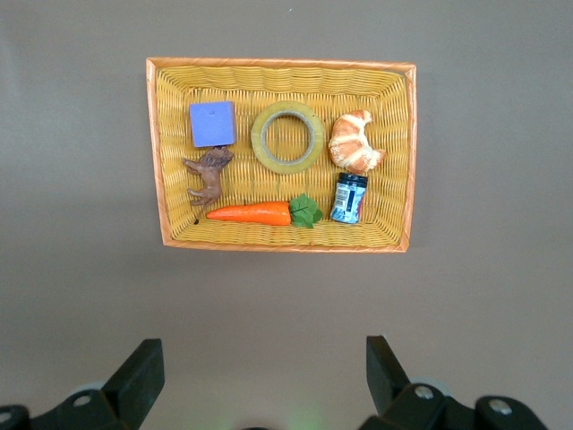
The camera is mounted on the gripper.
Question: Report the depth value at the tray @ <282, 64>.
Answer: Around 49.1 cm.

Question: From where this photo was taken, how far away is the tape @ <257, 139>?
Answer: Around 55.1 cm.

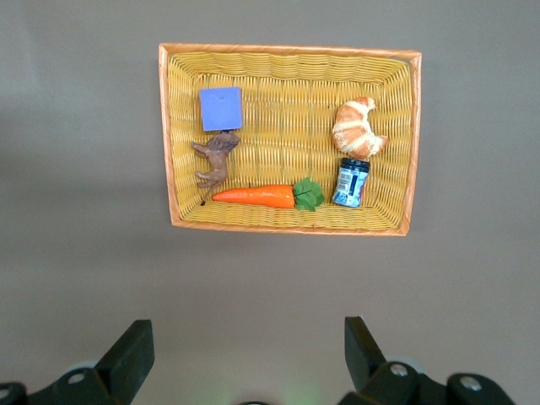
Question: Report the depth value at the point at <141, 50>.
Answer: Around 54.0 cm.

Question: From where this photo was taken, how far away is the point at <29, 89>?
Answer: Around 55.6 cm.

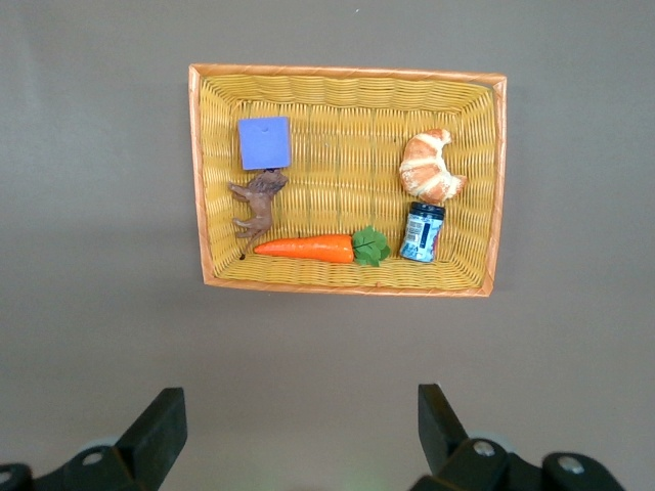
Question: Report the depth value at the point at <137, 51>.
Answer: Around 53.6 cm.

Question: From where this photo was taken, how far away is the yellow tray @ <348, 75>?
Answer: Around 47.8 cm.

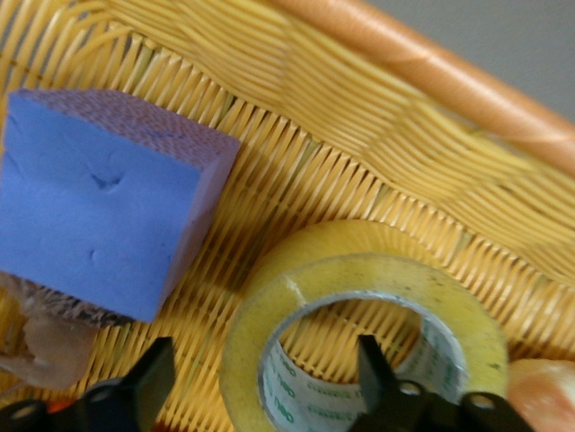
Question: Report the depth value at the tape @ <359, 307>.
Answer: Around 17.5 cm.

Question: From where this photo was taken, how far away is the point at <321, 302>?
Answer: Around 12.3 cm.

